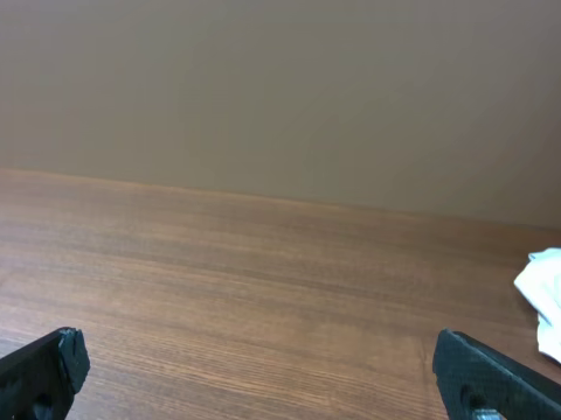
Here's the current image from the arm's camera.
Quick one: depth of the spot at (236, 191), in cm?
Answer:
65.1 cm.
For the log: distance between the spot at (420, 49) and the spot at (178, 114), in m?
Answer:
0.368 m.
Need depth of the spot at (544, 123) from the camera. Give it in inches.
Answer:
20.7 in.
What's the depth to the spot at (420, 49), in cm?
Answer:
50.9 cm.
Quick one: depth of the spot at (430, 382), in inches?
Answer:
12.7 in.
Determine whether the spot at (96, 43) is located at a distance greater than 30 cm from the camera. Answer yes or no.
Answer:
Yes.
